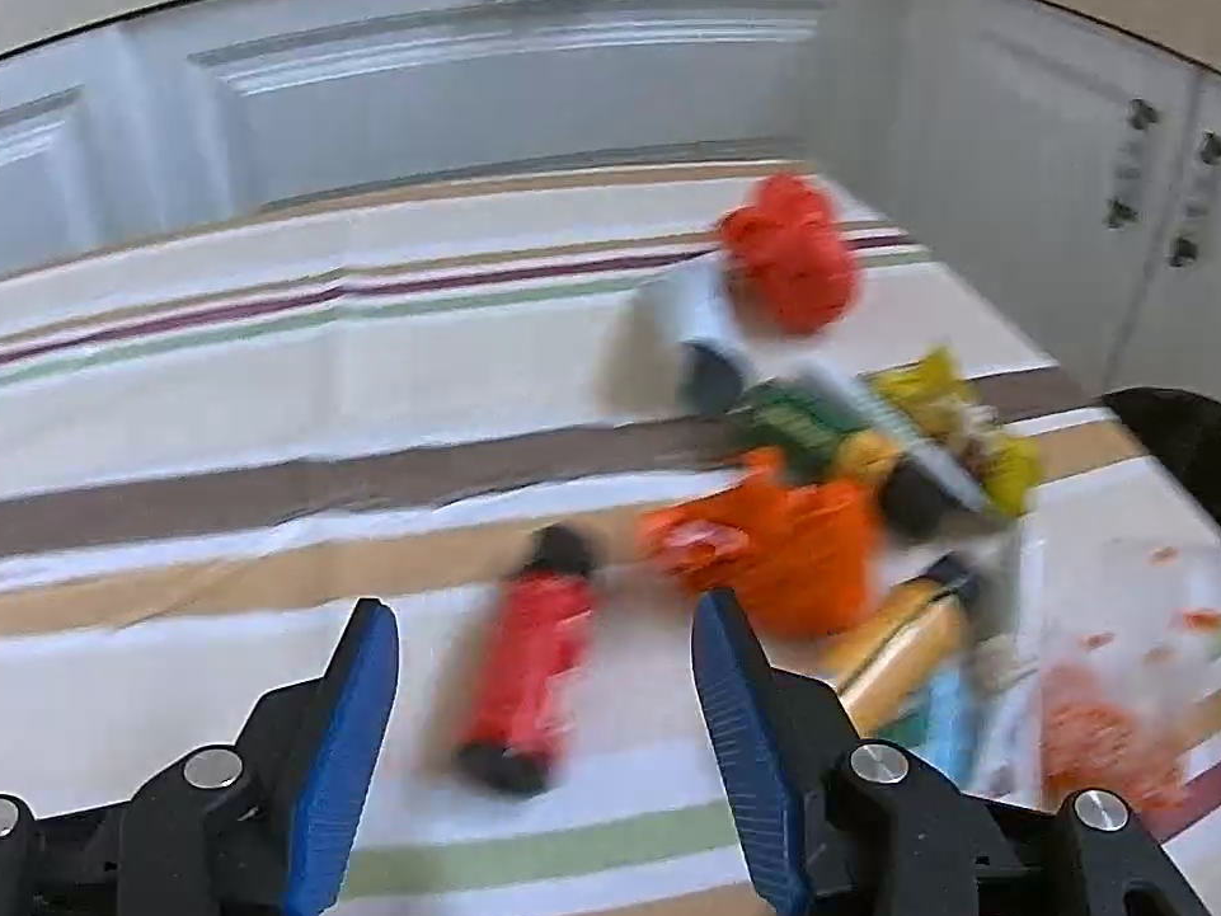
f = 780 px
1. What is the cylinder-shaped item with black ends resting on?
It is resting on the striped cloth.
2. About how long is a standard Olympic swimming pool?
50 metres
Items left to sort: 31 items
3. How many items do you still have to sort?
31 items
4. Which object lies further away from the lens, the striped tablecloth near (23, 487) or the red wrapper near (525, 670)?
the striped tablecloth
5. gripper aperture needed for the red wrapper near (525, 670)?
1.0 in
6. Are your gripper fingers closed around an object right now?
No, the gripper fingers are open with nothing held between them.
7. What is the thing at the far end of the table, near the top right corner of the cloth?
A red crumpled bag or wrapper
